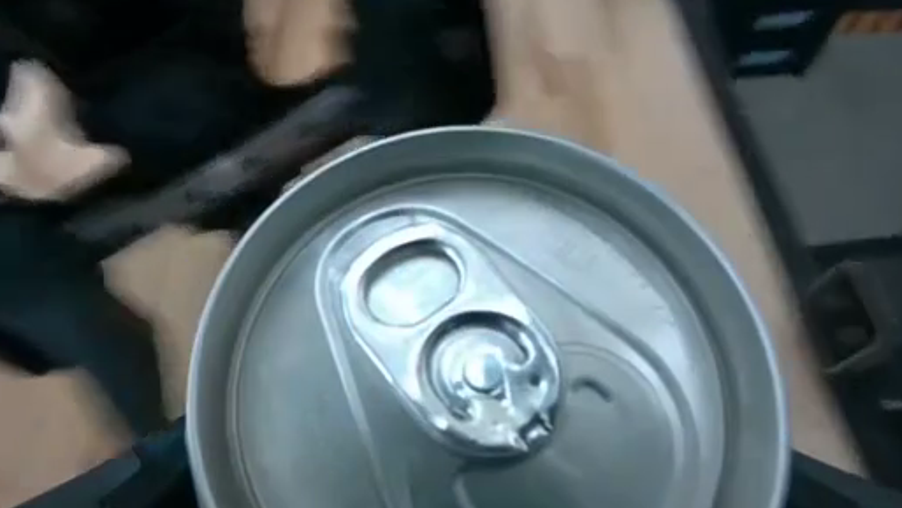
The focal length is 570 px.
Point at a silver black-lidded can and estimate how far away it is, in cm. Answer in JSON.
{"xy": [487, 428], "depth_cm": 7.0}
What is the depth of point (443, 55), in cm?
15.4
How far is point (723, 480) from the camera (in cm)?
6.9
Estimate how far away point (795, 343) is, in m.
0.301
